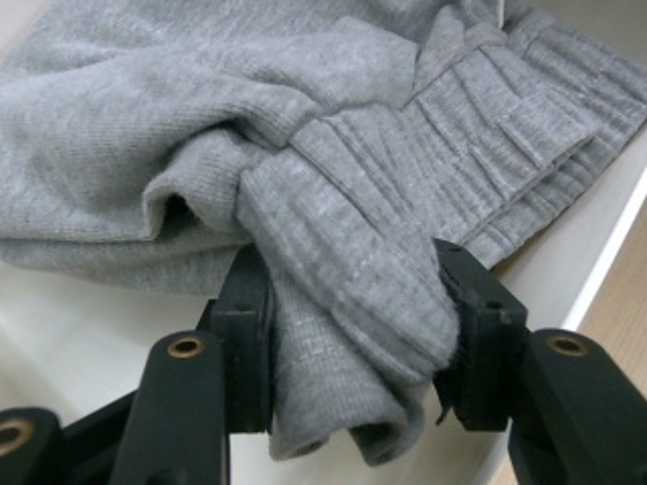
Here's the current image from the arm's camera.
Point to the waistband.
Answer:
(x=360, y=273)
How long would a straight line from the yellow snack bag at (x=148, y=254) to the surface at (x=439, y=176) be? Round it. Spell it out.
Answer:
not in this picture
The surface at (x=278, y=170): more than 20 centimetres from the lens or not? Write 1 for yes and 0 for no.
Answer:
0
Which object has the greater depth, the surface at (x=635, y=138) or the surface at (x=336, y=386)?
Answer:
the surface at (x=635, y=138)
